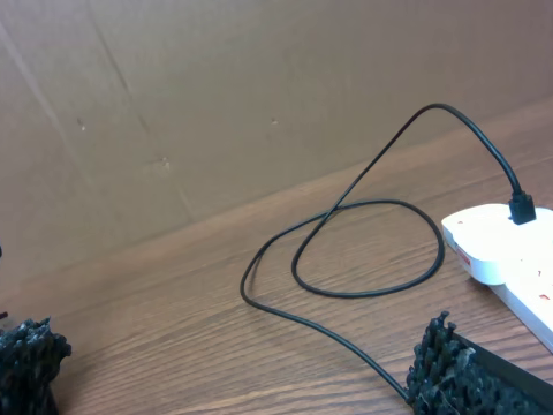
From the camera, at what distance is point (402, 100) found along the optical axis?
1.926ft

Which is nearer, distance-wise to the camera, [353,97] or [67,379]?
[67,379]

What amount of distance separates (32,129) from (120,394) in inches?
17.97

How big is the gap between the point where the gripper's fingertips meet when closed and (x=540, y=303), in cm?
25.4

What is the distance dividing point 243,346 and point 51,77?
49.8 cm

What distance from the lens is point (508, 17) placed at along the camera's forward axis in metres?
0.55

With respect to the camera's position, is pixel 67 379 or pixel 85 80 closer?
pixel 67 379

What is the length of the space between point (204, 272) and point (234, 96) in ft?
0.89

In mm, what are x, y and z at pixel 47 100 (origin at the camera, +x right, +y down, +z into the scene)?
(-364, -170, 558)

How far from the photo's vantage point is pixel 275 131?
596 mm

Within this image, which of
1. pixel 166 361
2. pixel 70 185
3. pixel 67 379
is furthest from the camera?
pixel 70 185

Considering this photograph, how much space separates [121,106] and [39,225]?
11.13 inches

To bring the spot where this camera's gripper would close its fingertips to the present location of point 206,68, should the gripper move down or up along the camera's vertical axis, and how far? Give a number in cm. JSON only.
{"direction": "up", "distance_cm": 24.3}

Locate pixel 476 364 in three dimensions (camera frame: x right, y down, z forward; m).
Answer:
(0.039, 0.031, 0.078)

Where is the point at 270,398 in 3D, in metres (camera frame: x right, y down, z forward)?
(-0.006, 0.151, 0.296)

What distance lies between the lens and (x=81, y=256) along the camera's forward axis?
0.68 metres

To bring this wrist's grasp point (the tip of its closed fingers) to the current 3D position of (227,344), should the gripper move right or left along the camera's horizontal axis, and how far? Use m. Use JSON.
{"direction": "left", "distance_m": 0.039}

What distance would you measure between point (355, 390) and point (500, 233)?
0.16 metres

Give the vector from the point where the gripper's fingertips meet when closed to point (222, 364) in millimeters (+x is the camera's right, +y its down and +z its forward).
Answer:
(-40, 111, 248)

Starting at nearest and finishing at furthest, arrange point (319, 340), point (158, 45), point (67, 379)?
point (319, 340), point (67, 379), point (158, 45)

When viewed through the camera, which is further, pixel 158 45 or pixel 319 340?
pixel 158 45

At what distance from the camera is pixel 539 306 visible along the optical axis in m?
0.27

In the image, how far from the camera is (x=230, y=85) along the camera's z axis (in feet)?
1.85

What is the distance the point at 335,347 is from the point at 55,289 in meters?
0.53

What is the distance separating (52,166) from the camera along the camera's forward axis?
0.60 m

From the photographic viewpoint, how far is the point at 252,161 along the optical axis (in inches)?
24.23

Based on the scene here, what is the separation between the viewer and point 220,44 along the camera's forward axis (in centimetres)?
54.0
